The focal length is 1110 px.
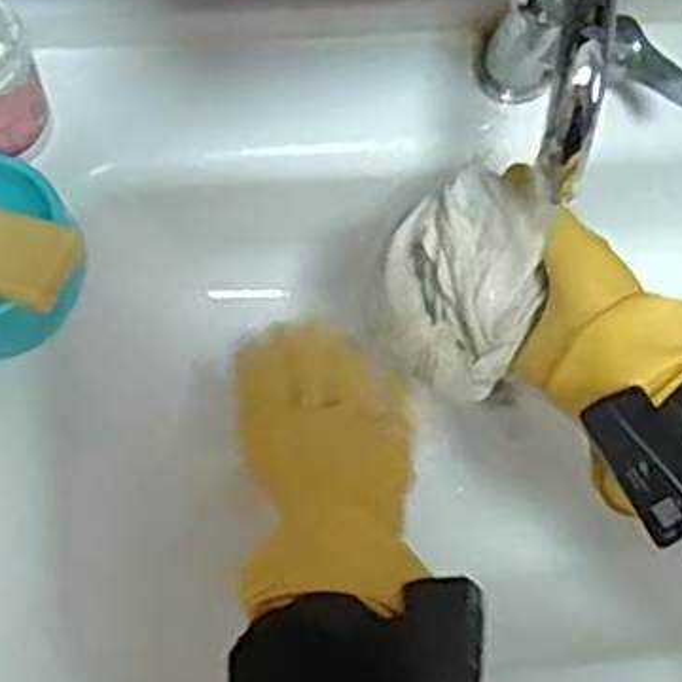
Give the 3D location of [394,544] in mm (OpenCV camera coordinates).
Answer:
(25, 94, 517)

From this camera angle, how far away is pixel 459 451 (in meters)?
0.817

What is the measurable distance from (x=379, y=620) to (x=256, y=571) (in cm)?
6.5

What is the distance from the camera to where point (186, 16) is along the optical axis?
2.417 ft

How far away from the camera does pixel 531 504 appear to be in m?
0.805

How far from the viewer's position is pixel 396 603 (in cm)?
50.2

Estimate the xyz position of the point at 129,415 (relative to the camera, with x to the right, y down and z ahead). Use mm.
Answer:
(-145, 51, 755)

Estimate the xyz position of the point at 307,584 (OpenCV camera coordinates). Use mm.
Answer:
(-15, 110, 507)

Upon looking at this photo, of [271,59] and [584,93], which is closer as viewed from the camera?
[584,93]

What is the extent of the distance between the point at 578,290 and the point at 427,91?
21.9 cm

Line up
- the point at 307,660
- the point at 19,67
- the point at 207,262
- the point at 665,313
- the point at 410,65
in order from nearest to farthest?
the point at 307,660, the point at 665,313, the point at 19,67, the point at 410,65, the point at 207,262

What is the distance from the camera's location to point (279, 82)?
0.749 m

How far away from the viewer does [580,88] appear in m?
0.512

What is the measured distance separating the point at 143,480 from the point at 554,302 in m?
0.308

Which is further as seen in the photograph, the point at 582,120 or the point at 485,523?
the point at 485,523

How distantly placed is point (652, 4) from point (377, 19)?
0.188 m

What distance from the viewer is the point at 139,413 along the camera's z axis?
0.765 meters

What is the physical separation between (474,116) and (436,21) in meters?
0.069

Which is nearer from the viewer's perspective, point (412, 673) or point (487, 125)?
point (412, 673)

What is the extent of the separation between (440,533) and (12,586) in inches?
11.59

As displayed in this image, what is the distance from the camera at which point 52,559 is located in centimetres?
68.3

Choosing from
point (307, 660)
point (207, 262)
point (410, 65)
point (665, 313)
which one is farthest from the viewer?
point (207, 262)

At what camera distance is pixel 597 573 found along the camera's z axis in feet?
2.423
